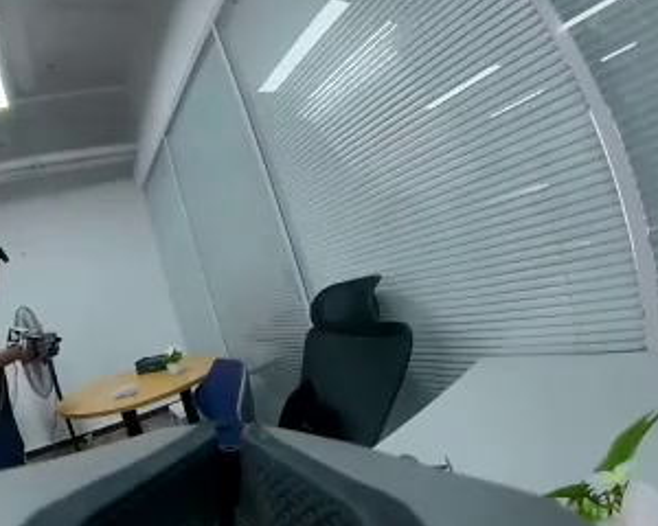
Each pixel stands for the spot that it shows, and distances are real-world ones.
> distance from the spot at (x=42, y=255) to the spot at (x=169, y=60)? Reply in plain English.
Approximately 2.15 m.
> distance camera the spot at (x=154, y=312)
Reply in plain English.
Estimated at 2.87 m.
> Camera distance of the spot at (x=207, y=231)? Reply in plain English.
It's roughly 1.98 m from the lens.
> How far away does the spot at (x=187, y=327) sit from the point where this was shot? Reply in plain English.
That's 2.77 m.
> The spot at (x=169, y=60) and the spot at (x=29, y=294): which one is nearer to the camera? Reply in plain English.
Closer: the spot at (x=169, y=60)
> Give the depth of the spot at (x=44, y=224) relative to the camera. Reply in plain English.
It's 2.36 m away.
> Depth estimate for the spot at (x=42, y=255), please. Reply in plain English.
The spot at (x=42, y=255) sits about 2.31 m away.
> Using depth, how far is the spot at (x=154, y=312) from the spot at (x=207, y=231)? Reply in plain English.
It comes to 1.44 m.
